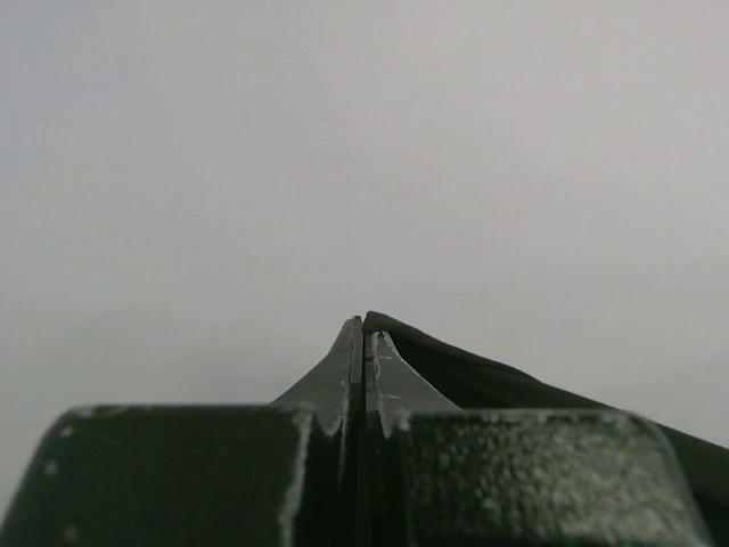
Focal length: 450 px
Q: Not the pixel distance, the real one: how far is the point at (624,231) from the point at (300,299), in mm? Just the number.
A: 265
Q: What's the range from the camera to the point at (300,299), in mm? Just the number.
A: 323
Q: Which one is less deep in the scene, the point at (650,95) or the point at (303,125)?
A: point at (303,125)
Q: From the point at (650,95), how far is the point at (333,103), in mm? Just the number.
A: 243
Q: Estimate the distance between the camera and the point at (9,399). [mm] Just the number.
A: 326
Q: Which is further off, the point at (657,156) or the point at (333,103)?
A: point at (657,156)
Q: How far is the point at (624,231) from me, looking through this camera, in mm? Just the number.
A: 359
